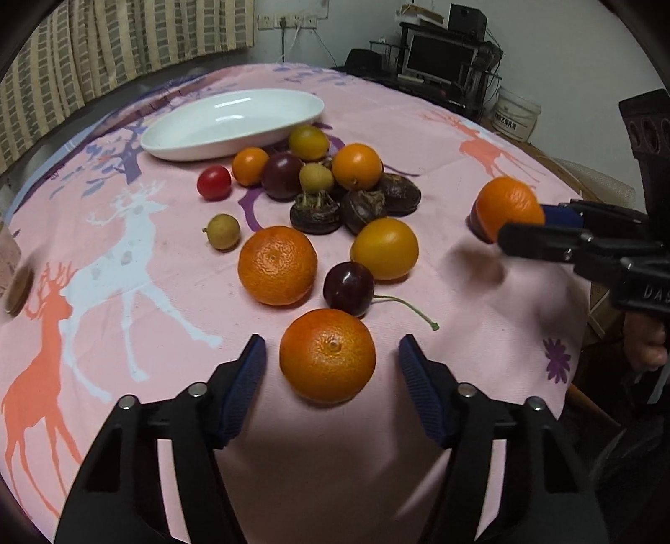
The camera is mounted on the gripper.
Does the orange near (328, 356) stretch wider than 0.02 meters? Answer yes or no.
Yes.
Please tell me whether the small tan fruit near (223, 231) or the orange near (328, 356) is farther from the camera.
small tan fruit
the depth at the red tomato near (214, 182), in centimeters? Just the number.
19.0
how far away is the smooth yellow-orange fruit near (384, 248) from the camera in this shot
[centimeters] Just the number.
13.9
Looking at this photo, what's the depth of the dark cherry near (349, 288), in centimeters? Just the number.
12.8
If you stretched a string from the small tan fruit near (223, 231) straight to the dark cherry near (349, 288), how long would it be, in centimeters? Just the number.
9.0
